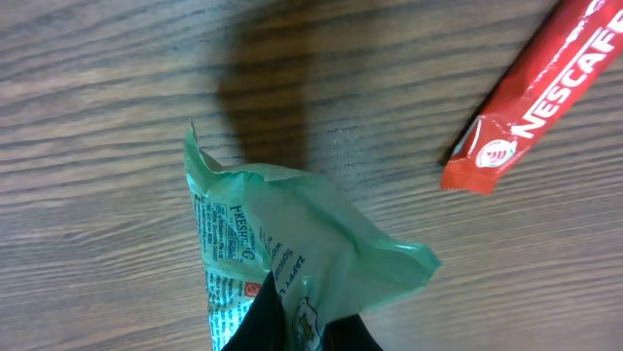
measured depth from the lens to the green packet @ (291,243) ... 8.3 centimetres.
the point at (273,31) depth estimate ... 10.6 centimetres.
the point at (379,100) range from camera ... 12.3 centimetres.
